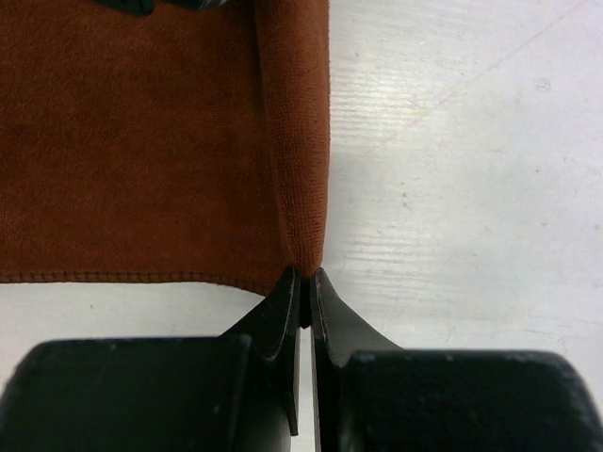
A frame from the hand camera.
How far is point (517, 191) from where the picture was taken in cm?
18.2
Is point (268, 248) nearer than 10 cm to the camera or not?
No
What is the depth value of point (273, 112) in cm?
13.0
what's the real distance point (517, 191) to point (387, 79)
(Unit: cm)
8.5
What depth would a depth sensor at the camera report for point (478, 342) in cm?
19.9
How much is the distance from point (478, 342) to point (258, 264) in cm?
12.6
